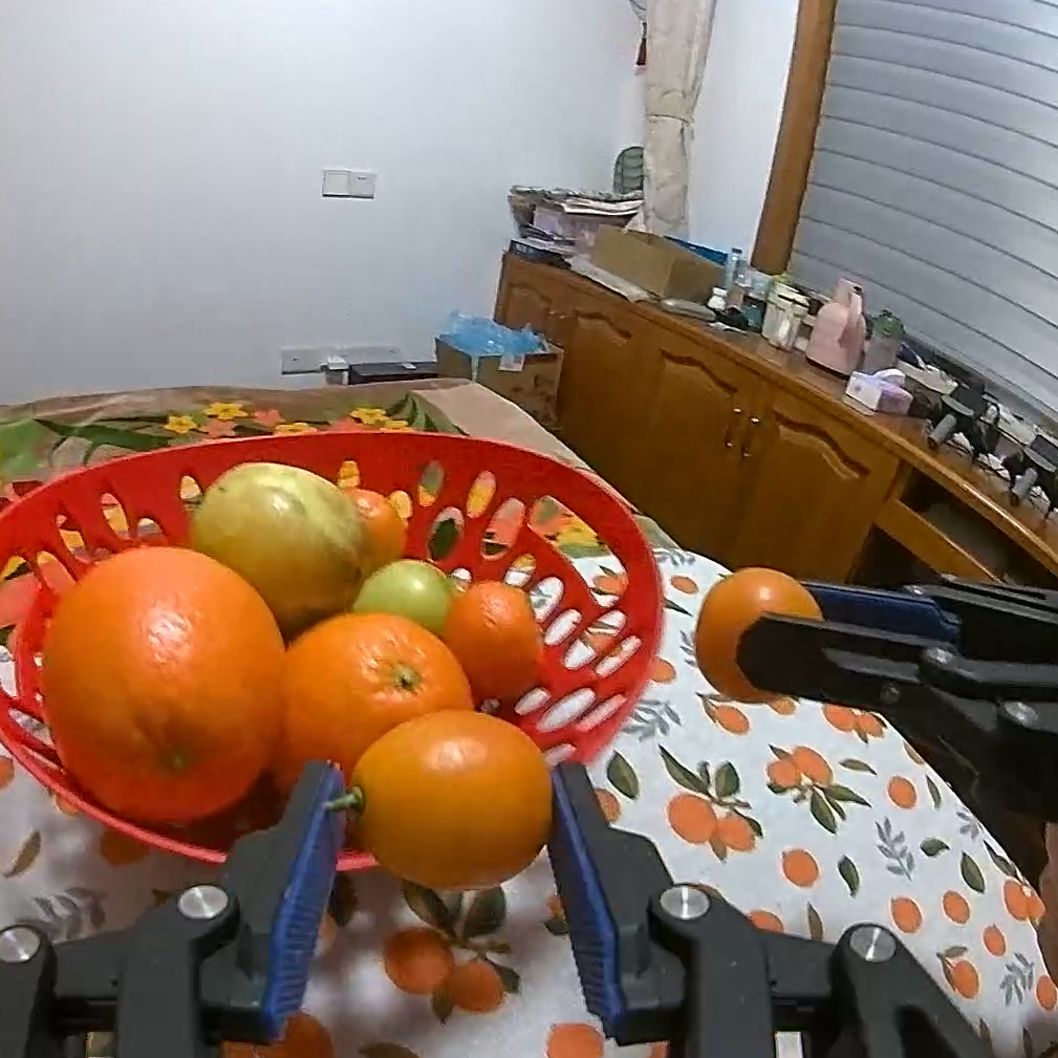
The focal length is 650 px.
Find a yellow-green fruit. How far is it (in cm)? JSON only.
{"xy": [275, 524], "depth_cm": 20.3}
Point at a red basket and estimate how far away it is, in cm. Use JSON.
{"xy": [129, 500], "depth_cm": 26.1}
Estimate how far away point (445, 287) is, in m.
2.032
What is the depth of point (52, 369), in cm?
161.5
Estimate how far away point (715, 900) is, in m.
0.075
